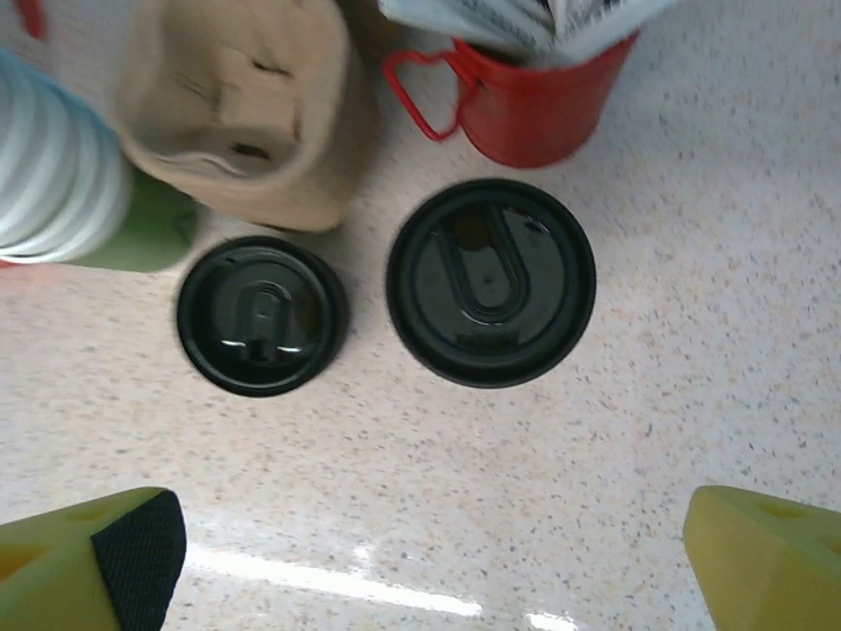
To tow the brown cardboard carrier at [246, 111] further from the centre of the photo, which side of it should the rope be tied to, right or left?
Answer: Left
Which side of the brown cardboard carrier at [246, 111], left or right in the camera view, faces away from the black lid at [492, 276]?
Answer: Left
